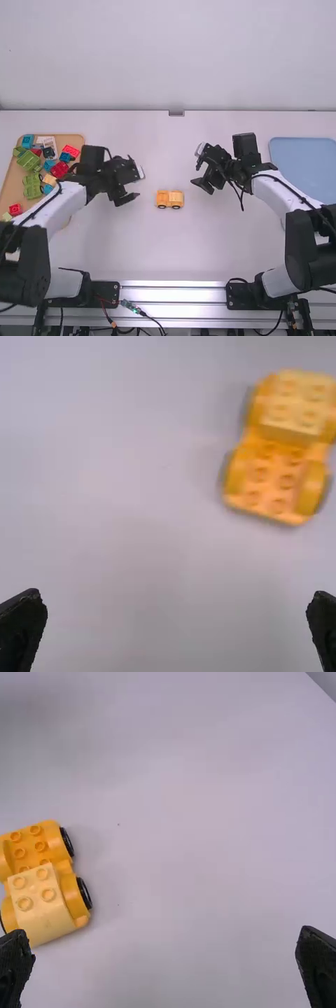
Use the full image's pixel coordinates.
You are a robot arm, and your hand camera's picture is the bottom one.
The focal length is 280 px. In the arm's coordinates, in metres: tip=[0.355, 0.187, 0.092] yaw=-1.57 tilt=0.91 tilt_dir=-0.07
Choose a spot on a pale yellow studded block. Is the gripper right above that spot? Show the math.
Pale yellow studded block: pixel (38, 907)
Going straight down, the gripper lands at: (151, 962)
Gap right in the picture: about -0.078 m
Gap up in the picture: about 0.033 m
Picture right, in the arm's axes = (cos(yaw), sin(yaw)) = (cos(-1.57), sin(-1.57)) = (0.001, -1.000)
Picture up, in the arm's axes = (-sin(yaw), cos(yaw)) = (1.000, 0.001)
Move = gap right * picture right + gap up * picture up = -0.078 * (0.001, -1.000) + 0.033 * (1.000, 0.001) = (0.033, 0.078) m
New position = tip + move = (0.355, 0.187) + (0.033, 0.078) = (0.388, 0.265) m
Distance to move = sqrt(0.033^2 + 0.078^2) = 0.085 m
Lined up (within 0.02 m)? 0.085 >= 0.02, so no
